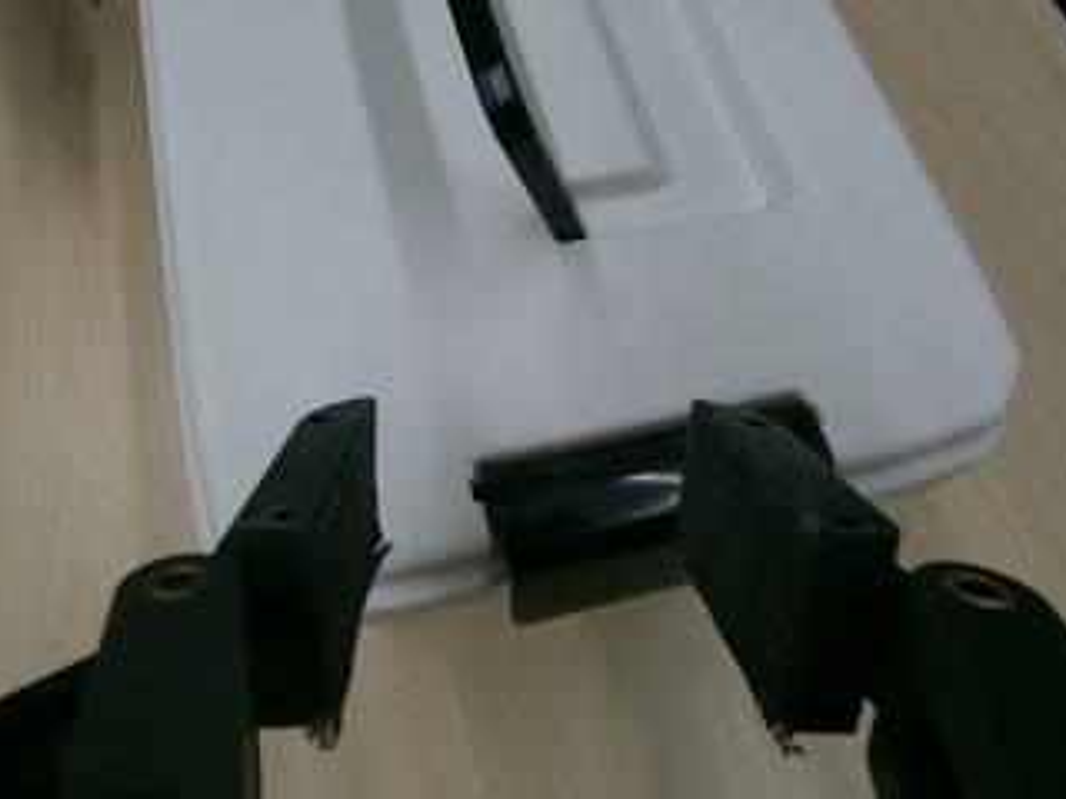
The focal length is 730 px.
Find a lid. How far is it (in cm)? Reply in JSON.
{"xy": [421, 251], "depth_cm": 16.0}
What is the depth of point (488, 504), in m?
0.140
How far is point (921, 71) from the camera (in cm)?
37.9
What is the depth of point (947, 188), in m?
0.352
